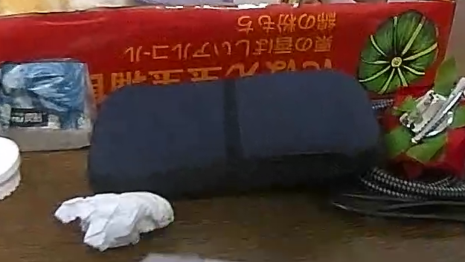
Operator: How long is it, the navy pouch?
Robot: 0.140 m.
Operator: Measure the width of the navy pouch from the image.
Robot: 0.059 m.
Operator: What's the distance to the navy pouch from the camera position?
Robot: 0.256 m.
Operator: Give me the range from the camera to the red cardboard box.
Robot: 0.309 m.
